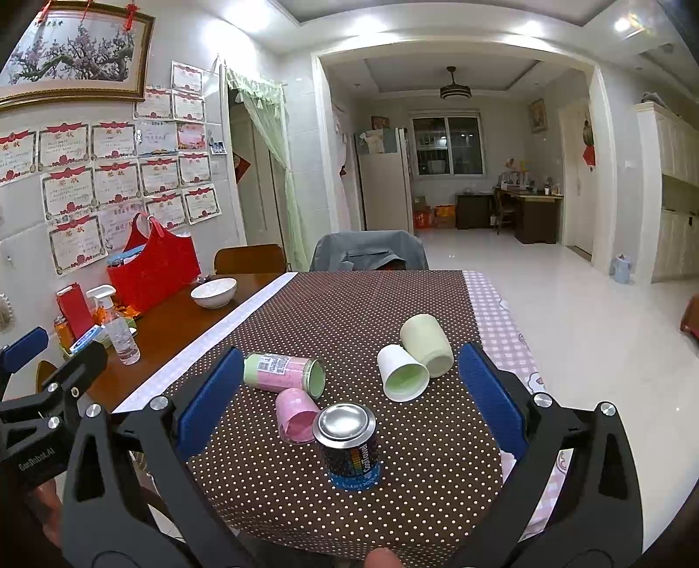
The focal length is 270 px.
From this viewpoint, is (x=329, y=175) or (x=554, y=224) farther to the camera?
(x=554, y=224)

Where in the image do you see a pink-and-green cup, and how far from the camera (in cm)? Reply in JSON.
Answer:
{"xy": [283, 372], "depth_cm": 39.4}

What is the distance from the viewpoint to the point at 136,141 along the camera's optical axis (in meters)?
0.868

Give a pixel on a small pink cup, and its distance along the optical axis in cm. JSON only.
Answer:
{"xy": [296, 416], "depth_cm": 31.5}

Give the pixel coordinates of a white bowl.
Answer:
(213, 292)

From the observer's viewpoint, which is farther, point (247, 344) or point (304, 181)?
point (304, 181)

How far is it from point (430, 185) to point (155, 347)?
5.028 m

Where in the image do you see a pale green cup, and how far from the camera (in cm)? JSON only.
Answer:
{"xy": [427, 345], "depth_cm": 41.6}

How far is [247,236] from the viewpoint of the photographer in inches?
101.17

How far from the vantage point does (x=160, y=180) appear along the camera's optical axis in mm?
1065

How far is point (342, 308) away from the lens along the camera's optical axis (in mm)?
714

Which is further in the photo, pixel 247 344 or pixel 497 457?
pixel 247 344

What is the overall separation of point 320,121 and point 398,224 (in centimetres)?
210.1

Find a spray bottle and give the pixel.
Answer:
(115, 328)

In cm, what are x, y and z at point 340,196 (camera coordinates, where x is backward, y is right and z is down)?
(-270.5, -10.5, -74.9)

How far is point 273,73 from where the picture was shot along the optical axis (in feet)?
6.667

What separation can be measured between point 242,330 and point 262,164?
7.164 ft

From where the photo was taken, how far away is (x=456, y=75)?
3.166 meters

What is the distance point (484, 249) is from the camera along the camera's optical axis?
10.925 ft

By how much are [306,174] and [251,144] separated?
0.637 meters

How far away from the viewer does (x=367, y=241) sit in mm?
1198

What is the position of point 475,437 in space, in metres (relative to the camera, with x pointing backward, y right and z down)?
(-0.287, 0.169, 0.227)

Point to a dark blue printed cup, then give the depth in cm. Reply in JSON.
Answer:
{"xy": [351, 446], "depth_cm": 21.1}
